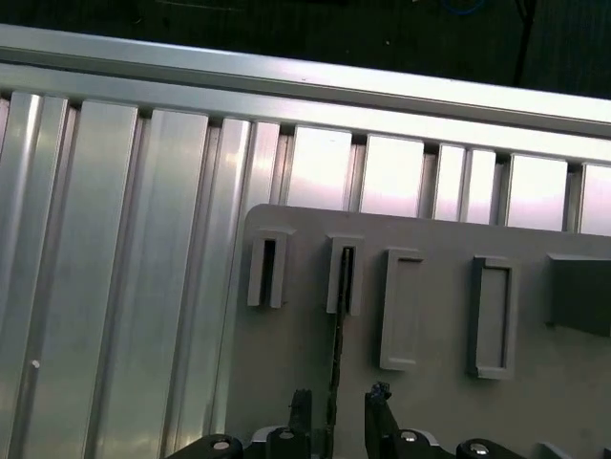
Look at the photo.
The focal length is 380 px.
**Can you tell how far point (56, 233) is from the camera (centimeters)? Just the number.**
19.9

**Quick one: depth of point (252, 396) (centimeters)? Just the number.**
19.3

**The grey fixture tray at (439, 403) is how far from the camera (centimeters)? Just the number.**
19.2

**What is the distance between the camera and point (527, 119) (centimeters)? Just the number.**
20.5

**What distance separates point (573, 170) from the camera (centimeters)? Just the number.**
20.7

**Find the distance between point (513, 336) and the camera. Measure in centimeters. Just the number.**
18.3

